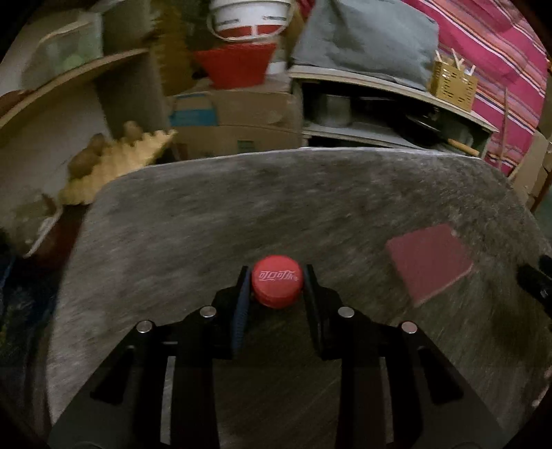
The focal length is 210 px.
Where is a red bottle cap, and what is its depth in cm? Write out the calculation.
Location: (276, 280)
Edge pixels: (277, 255), (277, 309)
Apparent span = 309 − 255 = 54 px
True span ≈ 3.1 cm
Distance from the camera = focal length × true span ÷ apparent span = 210 × 3.1 ÷ 54 = 12.1 cm
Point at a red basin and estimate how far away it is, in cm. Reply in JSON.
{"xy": [238, 65], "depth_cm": 44.3}
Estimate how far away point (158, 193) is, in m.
0.204
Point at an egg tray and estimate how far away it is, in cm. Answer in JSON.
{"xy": [117, 165], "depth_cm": 39.7}
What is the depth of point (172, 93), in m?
0.498
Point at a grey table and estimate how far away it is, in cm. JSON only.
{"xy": [241, 207], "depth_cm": 18.9}
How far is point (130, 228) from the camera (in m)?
0.177
